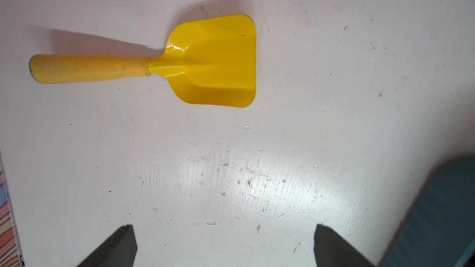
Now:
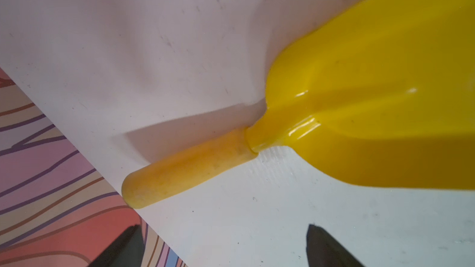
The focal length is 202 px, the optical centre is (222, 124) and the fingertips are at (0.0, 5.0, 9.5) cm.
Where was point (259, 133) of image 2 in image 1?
[156, 62]
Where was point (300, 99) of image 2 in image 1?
[180, 55]
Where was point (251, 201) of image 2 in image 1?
[126, 119]
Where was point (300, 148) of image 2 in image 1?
[171, 81]
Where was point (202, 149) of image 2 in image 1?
[118, 57]
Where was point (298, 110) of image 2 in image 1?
[178, 60]
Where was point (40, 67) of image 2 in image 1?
out of view
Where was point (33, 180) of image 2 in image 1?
out of view
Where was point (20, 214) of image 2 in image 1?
out of view
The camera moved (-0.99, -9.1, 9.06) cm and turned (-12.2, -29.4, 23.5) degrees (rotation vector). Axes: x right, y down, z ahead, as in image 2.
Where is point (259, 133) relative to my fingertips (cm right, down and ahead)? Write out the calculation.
Same point in image 1: (156, 62)
Lens distortion: small
Corrected for the turn = (156, 62) rotated by (12.2, 29.4, -23.5) degrees = (230, 29)
Parallax in y = 29 - 133 = -104 px
Pixels from centre = 29 - 124 = -95 px
Depth = (focal length × move down - pixels from centre × move ahead) / parallax = (202 × (-9.1) - (-95) × 9.06) / (-104) = (-1838.2 - (-860.7)) / (-104) = -977.5 / (-104) = 9.4 cm
Right of the camera = (x - centre x) × depth / focal length = (259 - 222) × 9.4 / 202 = 1.7 cm
Down from the camera = (y - centre y) × depth / focal length = (133 - 124) × 9.4 / 202 = 0.4 cm
From the fingertips = (right, down, depth) - fingertips = (1.7, 0.4, 9.4) - (0.0, 5.0, 9.5) = (1.7, -4.6, -0.1) cm
Would the fingertips close on that exact spot? no
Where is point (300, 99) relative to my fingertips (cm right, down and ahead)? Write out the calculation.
Same point in image 1: (180, 55)
Lens distortion: small
Corrected for the turn = (180, 55) rotated by (12.2, 29.4, -23.5) degrees = (248, 7)
Parallax in y = 7 - 99 = -92 px
Pixels from centre = 7 - 124 = -117 px
Depth = (focal length × move down - pixels from centre × move ahead) / parallax = (202 × (-9.1) - (-117) × 9.06) / (-92) = (-1838.2 - (-1060.02)) / (-92) = -778.18 / (-92) = 8.5 cm
Right of the camera = (x - centre x) × depth / focal length = (300 - 222) × 8.5 / 202 = 3.3 cm
Down from the camera = (y - centre y) × depth / focal length = (99 - 124) × 8.5 / 202 = -1.1 cm
From the fingertips = (right, down, depth) - fingertips = (3.3, -1.1, 8.5) - (0.0, 5.0, 9.5) = (3.3, -6.1, -1.0) cm
Would the fingertips close on that exact spot? no
